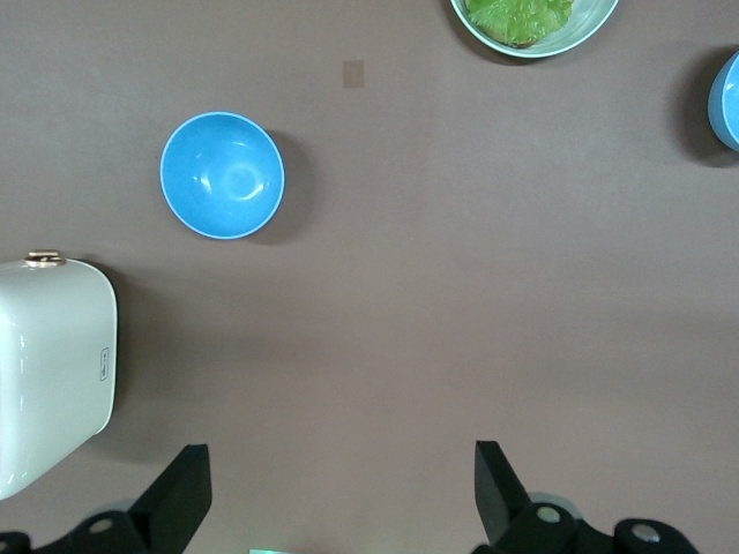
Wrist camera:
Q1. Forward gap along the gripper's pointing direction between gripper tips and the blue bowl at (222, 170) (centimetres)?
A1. Around 37.4 centimetres.

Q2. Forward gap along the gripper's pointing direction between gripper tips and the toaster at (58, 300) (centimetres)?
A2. Around 29.8 centimetres.

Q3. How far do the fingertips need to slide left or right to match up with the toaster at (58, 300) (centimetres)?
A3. Left by 31.7 centimetres.

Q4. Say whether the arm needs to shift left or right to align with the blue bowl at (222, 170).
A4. Left.

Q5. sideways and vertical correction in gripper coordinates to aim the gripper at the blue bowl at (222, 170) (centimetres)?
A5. Left by 16.7 centimetres, then up by 16.1 centimetres.

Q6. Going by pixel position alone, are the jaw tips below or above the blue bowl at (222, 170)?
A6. Below.

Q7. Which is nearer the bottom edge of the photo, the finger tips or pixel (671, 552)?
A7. Pixel (671, 552).

